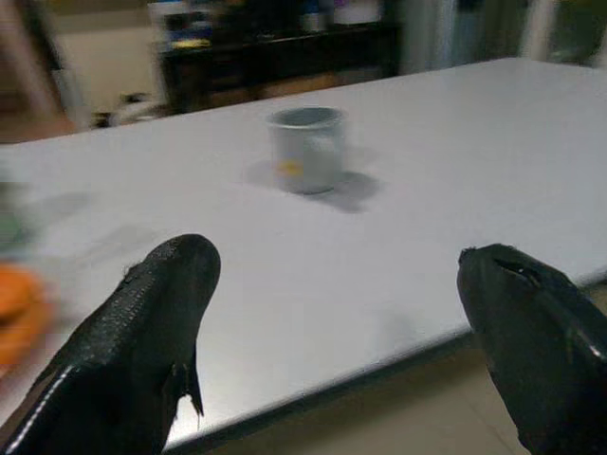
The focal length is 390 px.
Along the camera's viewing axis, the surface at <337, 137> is 0.39 metres out.
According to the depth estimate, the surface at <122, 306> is 0.06 metres from the camera.
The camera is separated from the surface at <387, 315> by 0.26 metres.
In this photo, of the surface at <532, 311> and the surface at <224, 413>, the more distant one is the surface at <224, 413>.
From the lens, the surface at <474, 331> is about 0.09 metres away.
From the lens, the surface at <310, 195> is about 0.41 metres away.
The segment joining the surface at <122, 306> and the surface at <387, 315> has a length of 0.22 metres.
